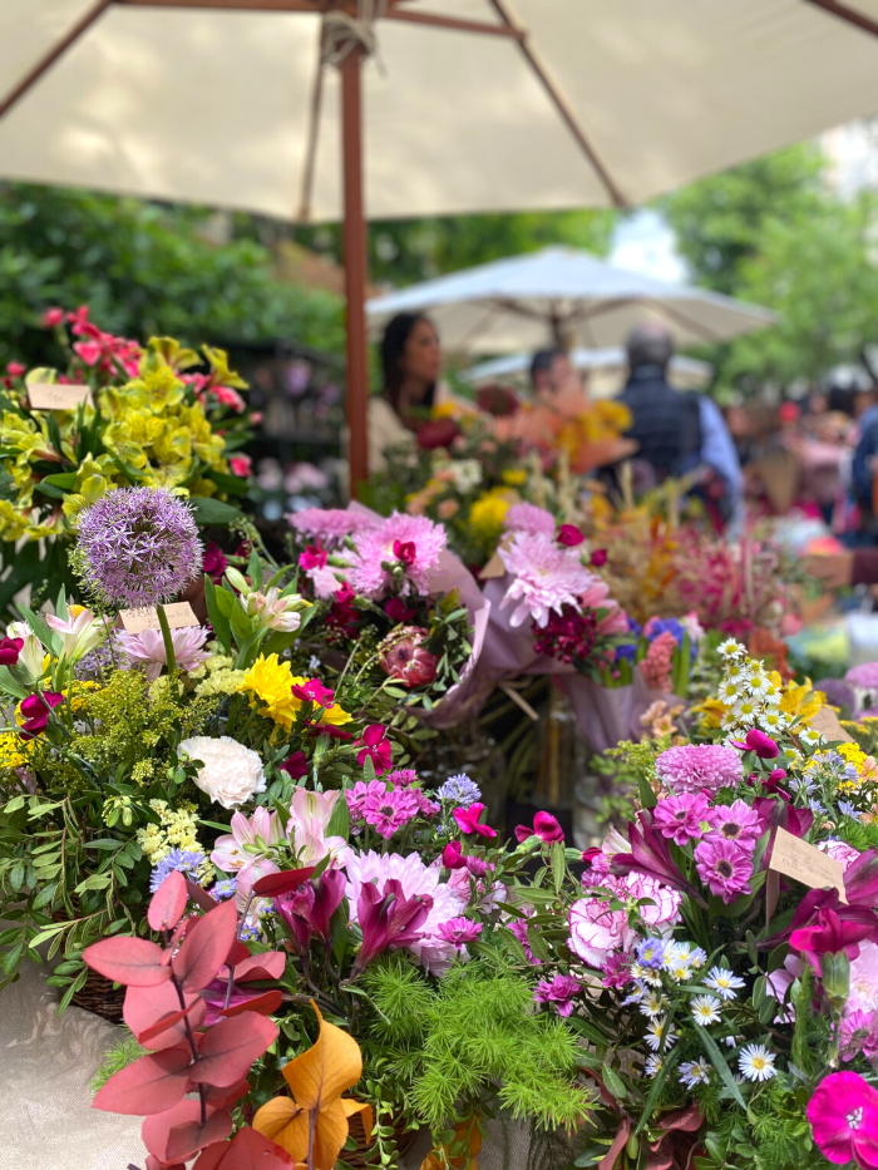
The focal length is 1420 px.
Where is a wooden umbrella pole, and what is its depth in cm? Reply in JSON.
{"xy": [354, 261], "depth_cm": 308.8}
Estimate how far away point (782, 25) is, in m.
2.961
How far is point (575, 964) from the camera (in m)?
1.516
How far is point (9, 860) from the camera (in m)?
1.588
